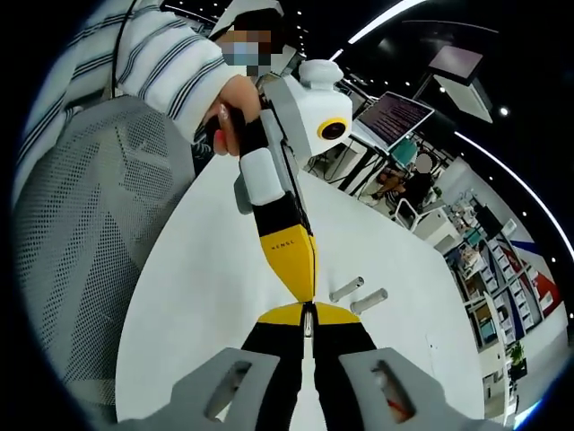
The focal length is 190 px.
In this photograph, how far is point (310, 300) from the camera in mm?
110

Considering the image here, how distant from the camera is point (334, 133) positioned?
15.0 centimetres

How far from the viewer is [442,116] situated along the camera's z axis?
1.21m

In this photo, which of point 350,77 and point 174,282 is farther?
point 350,77

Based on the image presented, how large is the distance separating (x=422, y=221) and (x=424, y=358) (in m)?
3.40

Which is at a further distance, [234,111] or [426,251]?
[426,251]

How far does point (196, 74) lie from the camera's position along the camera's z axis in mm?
106

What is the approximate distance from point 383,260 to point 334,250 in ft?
0.54

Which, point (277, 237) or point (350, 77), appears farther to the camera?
point (350, 77)

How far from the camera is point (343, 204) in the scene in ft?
1.70

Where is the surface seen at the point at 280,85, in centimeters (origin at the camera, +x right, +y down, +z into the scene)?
(-1.4, -10.2, 11.8)

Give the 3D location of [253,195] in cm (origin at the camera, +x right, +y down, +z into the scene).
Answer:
(-2.6, -1.4, 10.7)

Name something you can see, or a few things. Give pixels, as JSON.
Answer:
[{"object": "thin grey cotter pin", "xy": [307, 324]}]

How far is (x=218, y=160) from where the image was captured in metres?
0.36

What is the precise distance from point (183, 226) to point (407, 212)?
224.0 cm

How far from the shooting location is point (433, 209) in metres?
1.77

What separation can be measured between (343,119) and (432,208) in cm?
222.9

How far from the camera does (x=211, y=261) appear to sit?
8.50 inches
